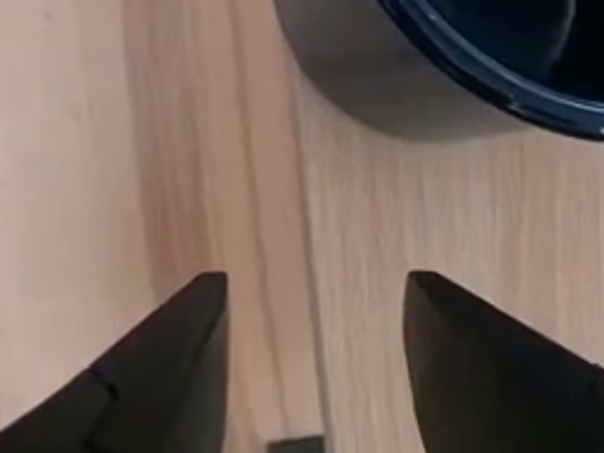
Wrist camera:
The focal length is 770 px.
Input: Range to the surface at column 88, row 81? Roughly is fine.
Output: 331 mm
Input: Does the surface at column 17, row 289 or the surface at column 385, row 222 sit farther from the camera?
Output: The surface at column 17, row 289
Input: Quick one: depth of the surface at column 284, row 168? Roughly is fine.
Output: 349 mm
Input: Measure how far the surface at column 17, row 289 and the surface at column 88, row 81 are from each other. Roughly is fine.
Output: 96 mm
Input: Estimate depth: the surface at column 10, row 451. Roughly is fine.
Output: 59 mm
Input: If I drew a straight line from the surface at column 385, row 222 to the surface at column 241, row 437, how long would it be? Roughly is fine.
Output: 179 mm
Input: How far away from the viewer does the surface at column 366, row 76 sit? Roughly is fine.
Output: 173 mm
